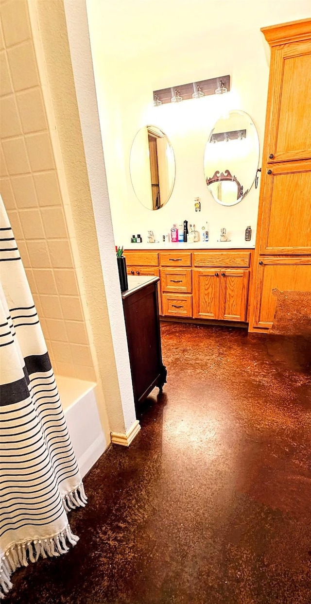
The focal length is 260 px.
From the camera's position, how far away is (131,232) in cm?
328

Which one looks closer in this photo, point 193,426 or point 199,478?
point 199,478

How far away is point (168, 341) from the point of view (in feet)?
8.32

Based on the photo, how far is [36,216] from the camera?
1.06 meters

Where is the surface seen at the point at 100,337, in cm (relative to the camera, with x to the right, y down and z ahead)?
(-25, 16, 121)

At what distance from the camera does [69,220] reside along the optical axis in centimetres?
104

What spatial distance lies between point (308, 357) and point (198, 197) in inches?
74.7

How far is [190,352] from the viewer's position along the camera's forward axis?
2318 millimetres

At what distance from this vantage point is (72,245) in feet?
3.50

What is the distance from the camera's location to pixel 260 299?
2426 millimetres

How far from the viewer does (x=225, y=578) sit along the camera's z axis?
0.87 m

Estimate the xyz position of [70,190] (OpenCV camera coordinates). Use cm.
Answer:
(-32, -43, 101)

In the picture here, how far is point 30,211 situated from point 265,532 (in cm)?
154

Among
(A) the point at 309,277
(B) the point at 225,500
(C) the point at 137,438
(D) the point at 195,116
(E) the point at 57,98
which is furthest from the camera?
(D) the point at 195,116

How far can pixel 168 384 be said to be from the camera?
191 centimetres

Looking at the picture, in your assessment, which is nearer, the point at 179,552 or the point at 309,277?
the point at 179,552

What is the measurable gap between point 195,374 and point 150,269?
1236 millimetres

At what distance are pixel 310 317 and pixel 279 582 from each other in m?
1.50

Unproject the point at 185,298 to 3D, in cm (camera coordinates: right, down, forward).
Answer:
(31, -4, 274)

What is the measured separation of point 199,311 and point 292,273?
3.02 feet

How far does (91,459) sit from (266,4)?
3244 millimetres

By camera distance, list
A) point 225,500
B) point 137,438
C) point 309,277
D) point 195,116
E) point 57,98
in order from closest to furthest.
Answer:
point 57,98 < point 225,500 < point 137,438 < point 309,277 < point 195,116
